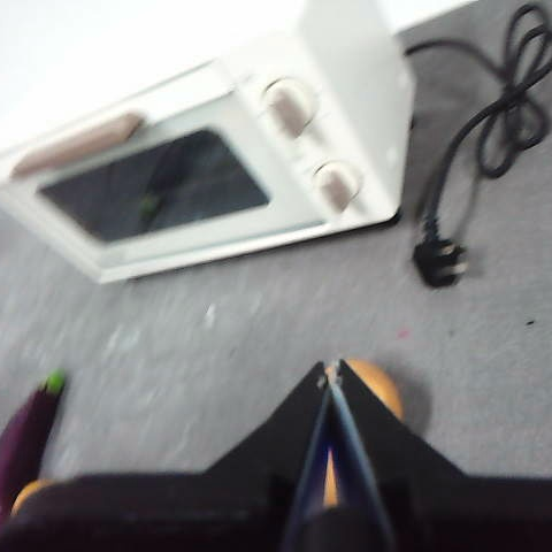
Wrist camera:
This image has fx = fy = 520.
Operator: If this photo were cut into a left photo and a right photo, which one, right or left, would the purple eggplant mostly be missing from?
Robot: right
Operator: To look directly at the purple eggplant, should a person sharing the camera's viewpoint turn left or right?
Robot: left
